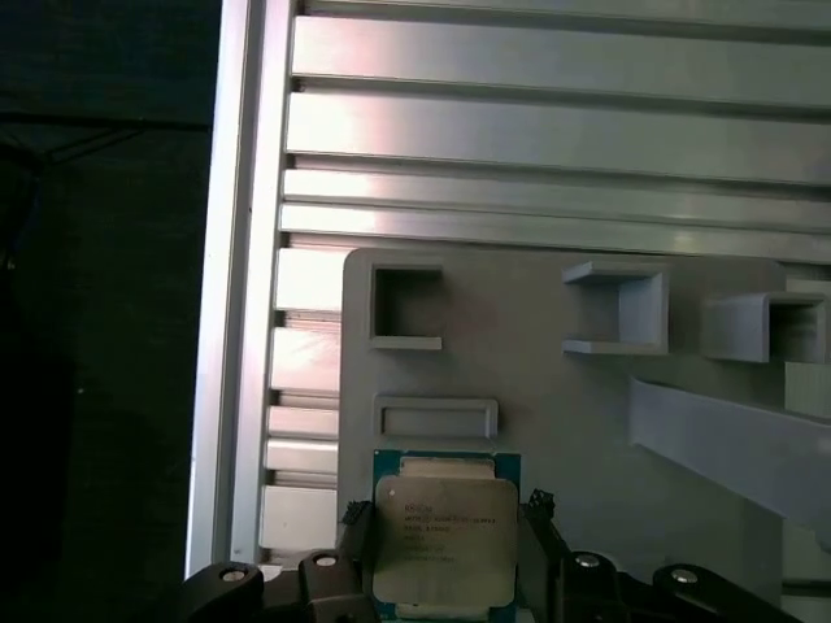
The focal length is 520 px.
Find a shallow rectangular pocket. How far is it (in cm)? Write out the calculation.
Position in the image: (435, 419)
Edges: (376, 416), (498, 419)
Span in the image = sqrt((498 - 376)**2 + (419 - 416)**2) = 122 px
Physical span ~ 5.6 cm
Depth = focal length * physical span / span in the image = 520 * 5.6 / 122 = 23.9 cm
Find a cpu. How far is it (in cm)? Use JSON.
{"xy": [442, 547], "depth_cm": 15.2}
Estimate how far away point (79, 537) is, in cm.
108.2
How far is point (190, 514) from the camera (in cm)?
25.7
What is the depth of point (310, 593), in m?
0.10
